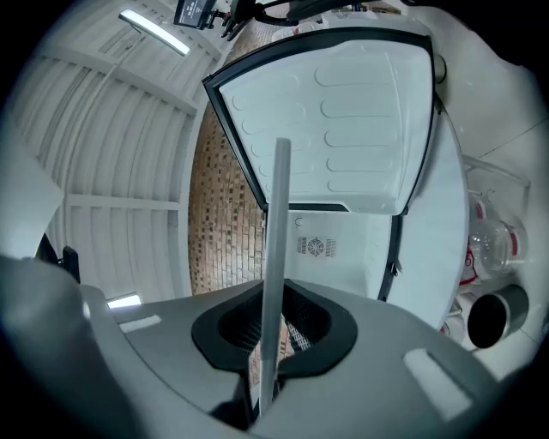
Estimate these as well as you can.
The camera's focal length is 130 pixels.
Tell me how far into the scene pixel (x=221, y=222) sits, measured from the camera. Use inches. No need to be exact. 44 in.
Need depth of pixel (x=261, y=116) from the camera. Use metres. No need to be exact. 0.23 m.
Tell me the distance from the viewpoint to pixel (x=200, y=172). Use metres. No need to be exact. 1.30 m.
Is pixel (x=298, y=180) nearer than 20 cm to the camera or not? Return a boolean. False
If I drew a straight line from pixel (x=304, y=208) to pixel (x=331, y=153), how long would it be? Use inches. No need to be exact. 7 in.
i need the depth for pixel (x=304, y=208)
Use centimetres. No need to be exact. 38 cm.
